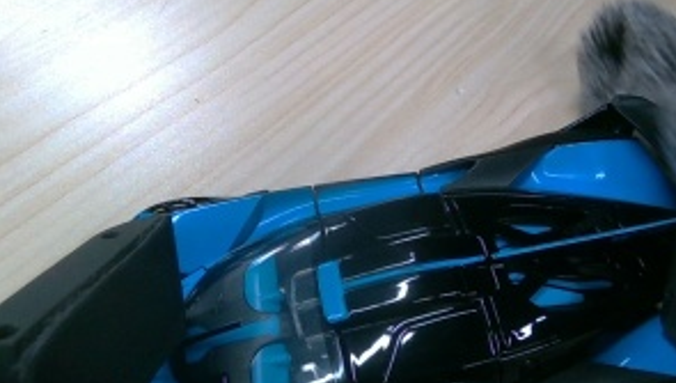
[request] Tell me which of point (x=656, y=342) and point (x=239, y=241) sits nearer to the lens.
[reply] Point (x=656, y=342).
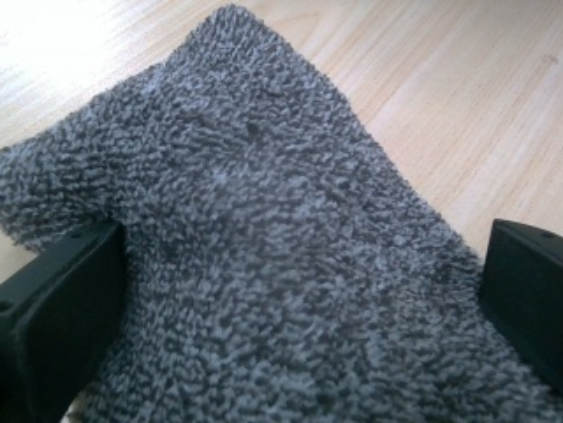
[request] Tell me which of point (x=361, y=143) and the grey towel near (x=273, y=265) sits nearer to the lens.
[reply] The grey towel near (x=273, y=265).
